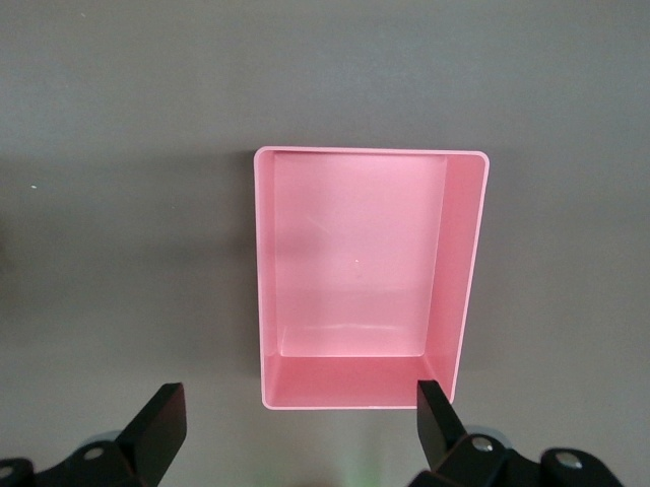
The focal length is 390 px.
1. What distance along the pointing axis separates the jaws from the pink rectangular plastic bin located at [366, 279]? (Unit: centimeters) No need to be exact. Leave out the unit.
38
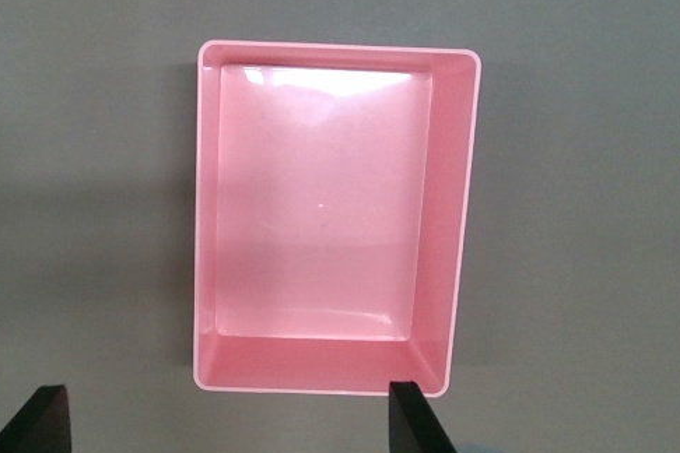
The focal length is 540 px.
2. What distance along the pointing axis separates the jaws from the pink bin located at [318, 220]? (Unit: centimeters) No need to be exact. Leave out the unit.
42
